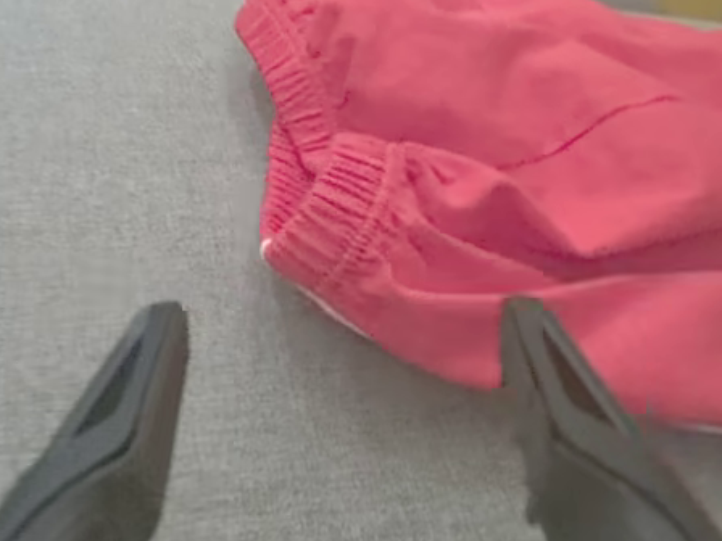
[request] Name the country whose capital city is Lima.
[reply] Peru
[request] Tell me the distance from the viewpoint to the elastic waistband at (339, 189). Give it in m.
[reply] 0.193
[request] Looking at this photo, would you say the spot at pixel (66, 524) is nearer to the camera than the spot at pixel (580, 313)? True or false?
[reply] True
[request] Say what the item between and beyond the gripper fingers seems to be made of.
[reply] fabric
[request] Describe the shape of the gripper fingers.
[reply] long, tapering toward the tips
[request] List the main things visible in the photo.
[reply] pink garment, grey surface, two gripper fingers
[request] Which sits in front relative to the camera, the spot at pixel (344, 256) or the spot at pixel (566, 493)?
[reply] spot at pixel (566, 493)
